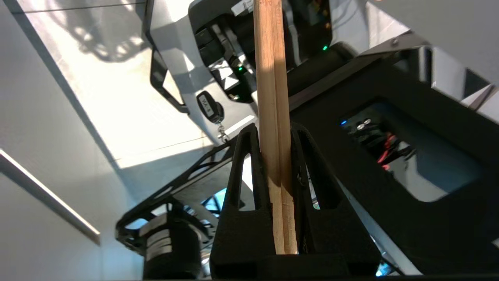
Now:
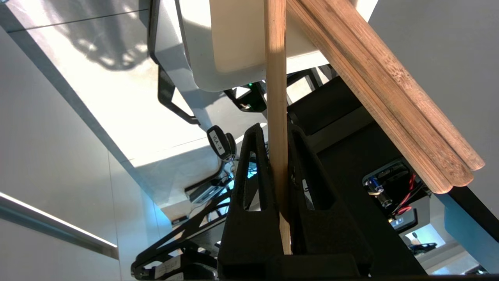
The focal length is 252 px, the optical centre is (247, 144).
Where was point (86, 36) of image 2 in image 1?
[83, 24]
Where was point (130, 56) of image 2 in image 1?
[124, 48]
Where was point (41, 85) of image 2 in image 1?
[35, 64]
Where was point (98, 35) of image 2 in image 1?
[95, 24]
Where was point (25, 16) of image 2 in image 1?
[26, 0]
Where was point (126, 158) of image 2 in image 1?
[113, 158]
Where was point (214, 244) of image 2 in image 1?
[203, 203]
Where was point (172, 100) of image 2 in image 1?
[163, 85]
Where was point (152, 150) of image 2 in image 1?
[140, 149]
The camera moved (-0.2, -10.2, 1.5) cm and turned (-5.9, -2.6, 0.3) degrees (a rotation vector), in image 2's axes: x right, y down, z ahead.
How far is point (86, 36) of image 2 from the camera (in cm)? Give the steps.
Match in image 1: (83, 24)
Lens distortion: small
Corrected for the turn = (83, 24) rotated by (5.9, 2.6, -0.3) degrees = (90, -5)
Parallax in y = -5 − 36 = -41 px
Pixels from centre = -5 − 144 = -149 px
Depth = (focal length × move down − pixels from centre × move ahead) ÷ parallax = (252 × (-10.2) − (-149) × 1.5) ÷ (-41) = (-2570.4 − (-223.5)) ÷ (-41) = -2346.9 ÷ (-41) = 57.2 cm
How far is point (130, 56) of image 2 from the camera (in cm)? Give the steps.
Match in image 1: (124, 48)
Lens distortion: small
Corrected for the turn = (124, 48) rotated by (5.9, 2.6, -0.3) degrees = (132, 20)
Parallax in y = 20 − 56 = -36 px
Pixels from centre = 20 − 144 = -124 px
Depth = (focal length × move down − pixels from centre × move ahead) ÷ parallax = (252 × (-10.2) − (-124) × 1.5) ÷ (-36) = (-2570.4 − (-186)) ÷ (-36) = -2384.4 ÷ (-36) = 66.2 cm
